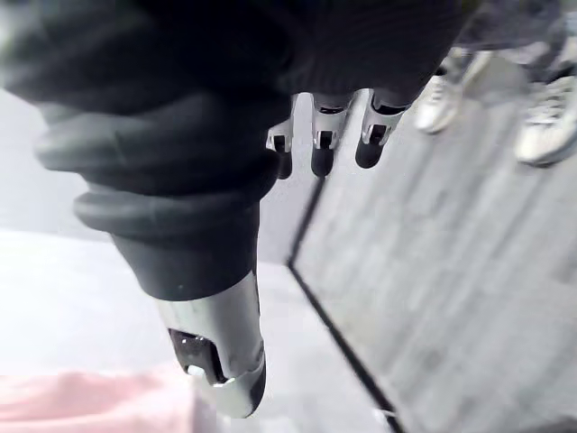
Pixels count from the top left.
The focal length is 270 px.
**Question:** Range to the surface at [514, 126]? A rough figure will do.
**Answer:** 58cm

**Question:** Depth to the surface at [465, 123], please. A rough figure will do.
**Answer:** 67cm

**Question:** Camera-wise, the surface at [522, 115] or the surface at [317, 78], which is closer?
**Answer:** the surface at [317, 78]

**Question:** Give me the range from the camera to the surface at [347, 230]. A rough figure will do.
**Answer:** 102cm

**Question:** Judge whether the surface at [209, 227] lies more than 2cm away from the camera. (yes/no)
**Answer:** yes

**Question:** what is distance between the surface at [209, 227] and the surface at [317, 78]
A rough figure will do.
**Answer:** 4cm

